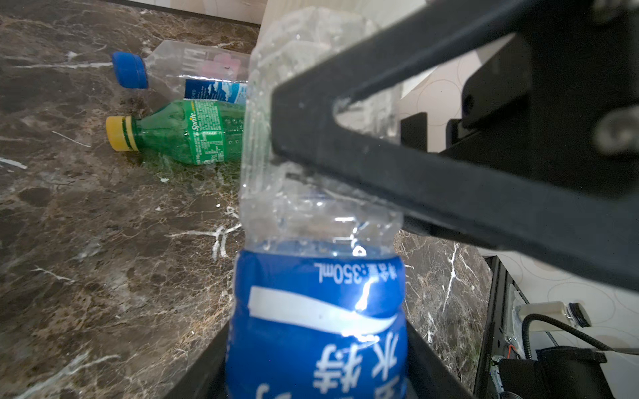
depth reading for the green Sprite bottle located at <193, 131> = 0.214m
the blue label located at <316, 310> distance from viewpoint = 0.053m
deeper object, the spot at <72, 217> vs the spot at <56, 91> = The spot at <56, 91>
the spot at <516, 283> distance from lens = 0.606m
